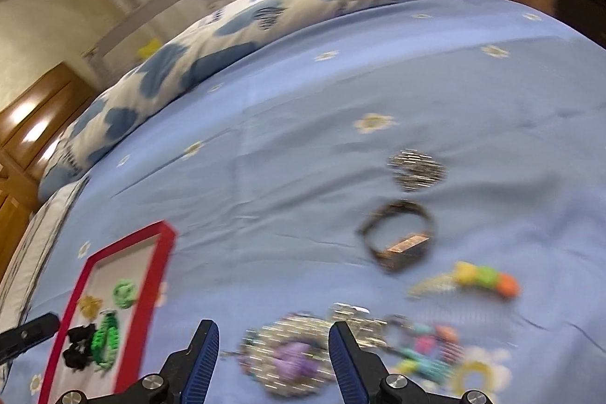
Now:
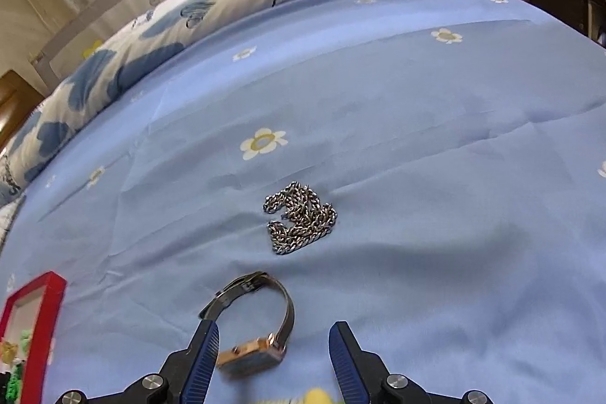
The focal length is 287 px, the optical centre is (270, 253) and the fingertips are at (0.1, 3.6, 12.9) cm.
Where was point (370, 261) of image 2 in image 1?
[476, 194]
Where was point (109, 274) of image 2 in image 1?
[240, 218]
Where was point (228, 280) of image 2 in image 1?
[379, 208]
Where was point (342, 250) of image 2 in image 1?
[458, 187]
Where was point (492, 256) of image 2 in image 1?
[546, 190]
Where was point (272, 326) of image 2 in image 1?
[418, 233]
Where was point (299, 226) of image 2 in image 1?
[419, 176]
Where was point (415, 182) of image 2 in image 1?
[495, 149]
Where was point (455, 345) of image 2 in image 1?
[534, 240]
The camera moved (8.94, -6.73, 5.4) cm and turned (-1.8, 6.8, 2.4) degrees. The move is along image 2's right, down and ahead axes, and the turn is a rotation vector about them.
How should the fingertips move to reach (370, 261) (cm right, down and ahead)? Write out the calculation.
Match in image 1: (476, 194)
Lens distortion: too large to triangulate
Estimated depth ≈ 15.4 cm
Right of the camera ≈ 5.6 cm
Down from the camera ≈ 0.4 cm
From the fingertips = (right, down, depth) - fingertips = (5.6, 0.4, 15.4) - (0.1, 3.6, 12.9) = (5.5, -3.2, 2.5) cm
Would closing now pinch that exact spot? no
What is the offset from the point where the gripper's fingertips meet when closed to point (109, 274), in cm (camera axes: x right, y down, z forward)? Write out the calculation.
Match in image 1: (240, 218)
Lens distortion: too large to triangulate
Estimated depth ≈ 25.5 cm
Right of the camera ≈ -16.1 cm
Down from the camera ≈ 2.0 cm
From the fingertips = (right, down, depth) - fingertips = (-16.1, 2.0, 25.5) - (0.1, 3.6, 12.9) = (-16.2, -1.6, 12.6) cm
Would closing now pinch that exact spot? no
